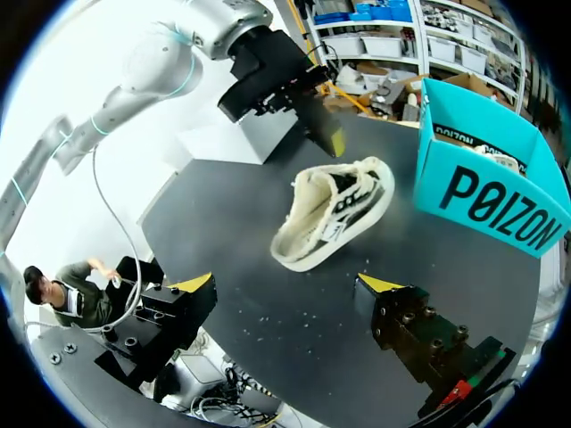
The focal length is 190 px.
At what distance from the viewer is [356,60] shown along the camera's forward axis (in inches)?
68.36

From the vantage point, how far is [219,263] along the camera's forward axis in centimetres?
37.0

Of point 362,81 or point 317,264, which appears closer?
point 317,264

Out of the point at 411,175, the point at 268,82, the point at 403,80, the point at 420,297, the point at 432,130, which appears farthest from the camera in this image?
the point at 403,80

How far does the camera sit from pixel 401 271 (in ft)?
0.808

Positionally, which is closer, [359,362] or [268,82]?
[268,82]

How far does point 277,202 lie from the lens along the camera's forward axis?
0.409m

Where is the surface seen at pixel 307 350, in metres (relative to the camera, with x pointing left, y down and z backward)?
(-0.031, 0.209, -0.227)

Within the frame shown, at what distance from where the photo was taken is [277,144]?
53.6 cm

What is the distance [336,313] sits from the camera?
0.815 ft

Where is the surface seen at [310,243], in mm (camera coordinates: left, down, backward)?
(-34, 44, -263)

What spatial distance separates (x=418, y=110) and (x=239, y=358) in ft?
6.555

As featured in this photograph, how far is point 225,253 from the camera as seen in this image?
37.8cm

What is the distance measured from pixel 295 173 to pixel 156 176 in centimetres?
123.5

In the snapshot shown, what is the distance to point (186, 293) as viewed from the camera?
0.236 feet

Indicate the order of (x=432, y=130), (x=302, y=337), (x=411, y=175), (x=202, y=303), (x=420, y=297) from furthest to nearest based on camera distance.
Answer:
(x=411, y=175) > (x=302, y=337) > (x=432, y=130) > (x=202, y=303) > (x=420, y=297)

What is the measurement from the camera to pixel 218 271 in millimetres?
360

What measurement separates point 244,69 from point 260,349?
392mm

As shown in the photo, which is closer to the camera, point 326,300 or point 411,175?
point 326,300

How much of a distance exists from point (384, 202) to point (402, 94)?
168.8cm

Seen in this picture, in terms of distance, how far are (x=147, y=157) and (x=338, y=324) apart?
162.4 centimetres

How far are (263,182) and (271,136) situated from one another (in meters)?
0.148

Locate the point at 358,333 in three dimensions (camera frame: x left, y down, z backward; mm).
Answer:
(-104, 176, -220)
